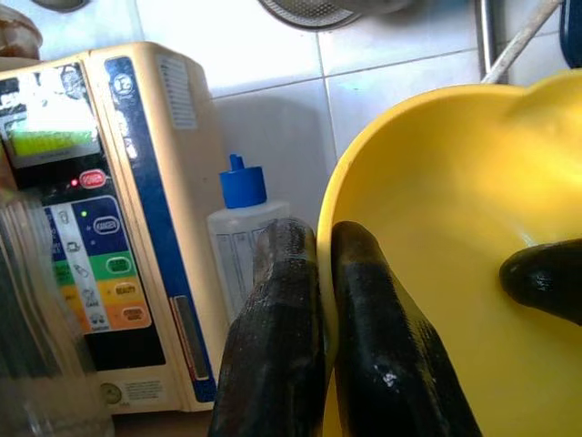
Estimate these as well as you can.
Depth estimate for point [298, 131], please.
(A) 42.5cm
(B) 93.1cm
(A)
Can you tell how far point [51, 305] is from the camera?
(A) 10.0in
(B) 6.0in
(A)
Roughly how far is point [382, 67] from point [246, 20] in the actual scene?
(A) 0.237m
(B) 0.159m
(B)
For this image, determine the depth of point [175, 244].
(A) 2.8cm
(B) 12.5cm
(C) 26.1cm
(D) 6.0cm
(C)
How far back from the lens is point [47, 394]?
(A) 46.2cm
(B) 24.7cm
(B)
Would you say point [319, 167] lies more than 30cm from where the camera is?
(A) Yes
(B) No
(A)
